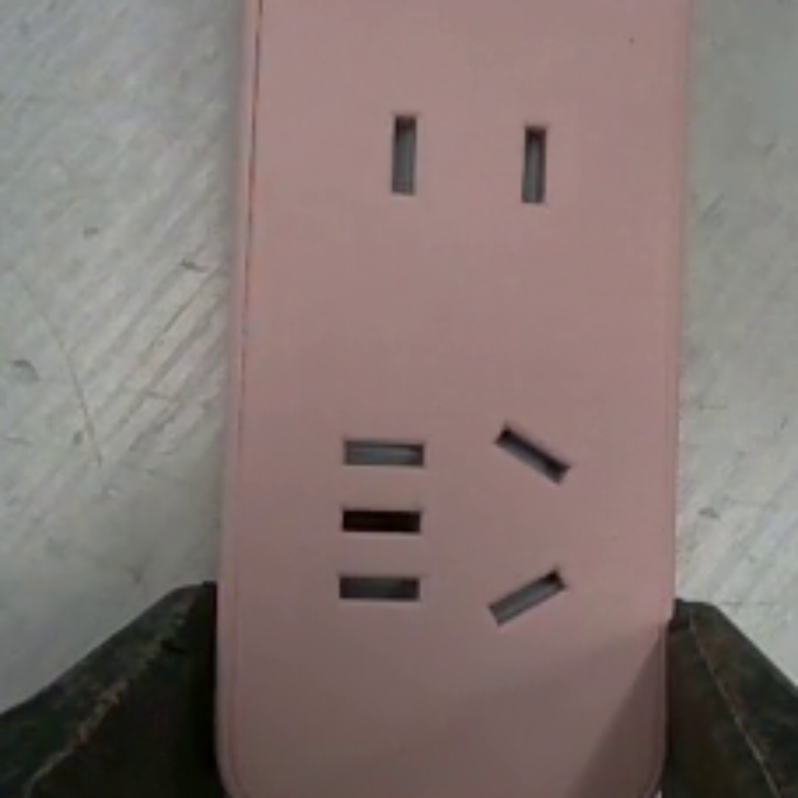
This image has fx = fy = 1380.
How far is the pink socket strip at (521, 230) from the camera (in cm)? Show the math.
Physical size ~ 4.2 cm
Opposite edges: (244, 221), (682, 236)
Size in pixels = sqrt((682 - 244)**2 + (236 - 221)**2) = 438 px
Depth = focal length * physical size / size in pixels = 1380 * 4.2 / 438 = 13.2 cm
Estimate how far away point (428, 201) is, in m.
0.132
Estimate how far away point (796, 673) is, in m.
0.168
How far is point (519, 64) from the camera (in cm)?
13.3
